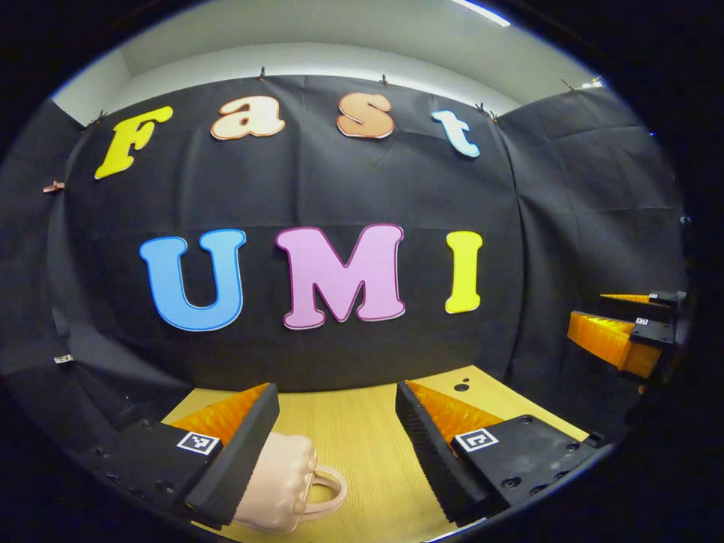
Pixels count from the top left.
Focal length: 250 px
**What's the distance between the surface at (x=463, y=296) and the wooden table at (x=366, y=437)? No need to be exact.**
About 59 cm apart.

**What is the distance between the camera and the surface at (x=440, y=150)? No need to be exact.**
It's roughly 74 cm from the lens.

**Which is closest to the camera between the surface at (x=331, y=272) and the surface at (x=484, y=373)?**
the surface at (x=331, y=272)

**Please estimate how far the surface at (x=287, y=262) lies from the surface at (x=440, y=150). No need to be exact.**
Straight line: 68 cm.

